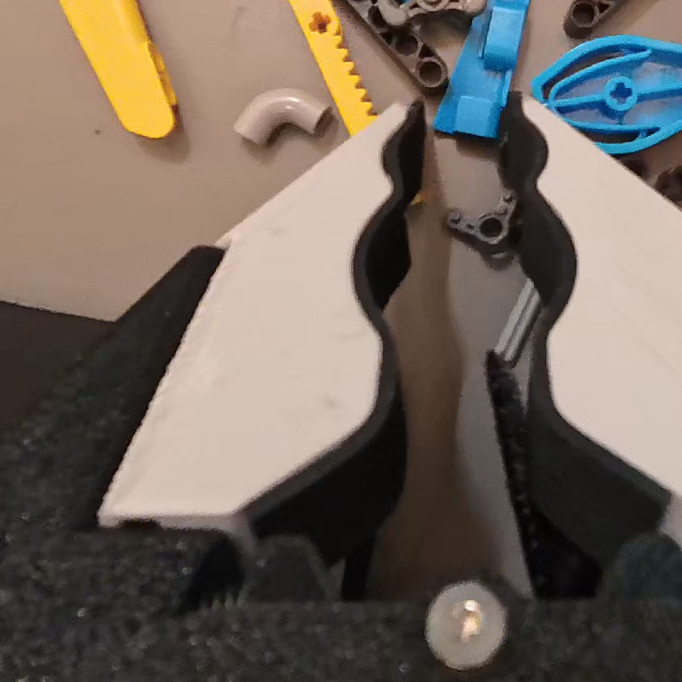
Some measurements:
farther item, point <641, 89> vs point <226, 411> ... Point <641, 89>
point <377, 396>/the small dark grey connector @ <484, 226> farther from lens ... The small dark grey connector @ <484, 226>
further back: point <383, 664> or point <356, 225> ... Point <356, 225>
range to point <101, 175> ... 16.4 cm
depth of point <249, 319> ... 8.8 cm
